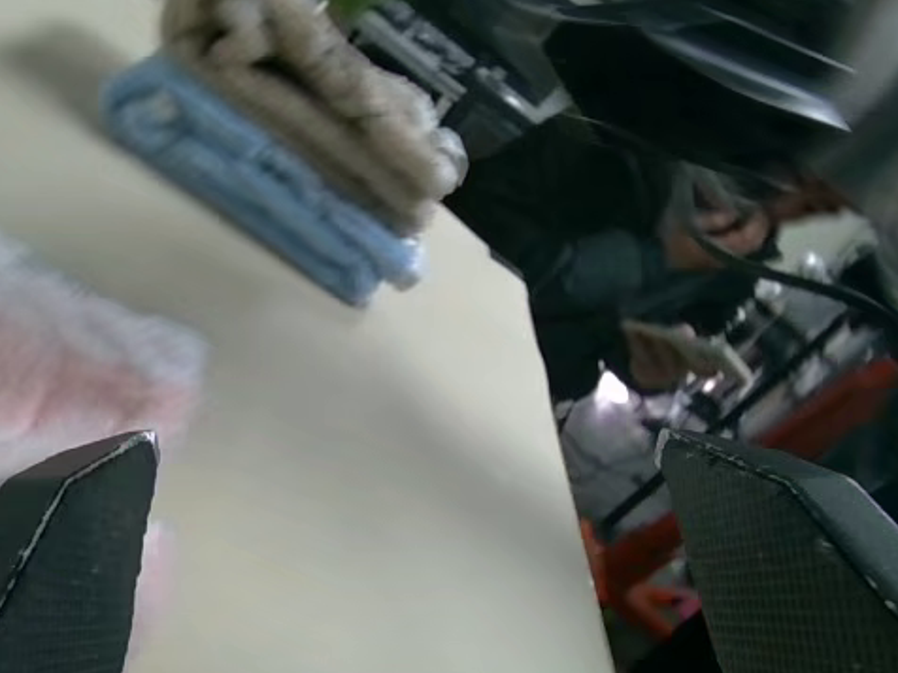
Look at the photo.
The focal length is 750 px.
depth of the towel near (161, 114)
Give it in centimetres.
31.6 cm
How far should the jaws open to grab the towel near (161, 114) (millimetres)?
39 mm
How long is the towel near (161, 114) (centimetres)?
15.7 cm
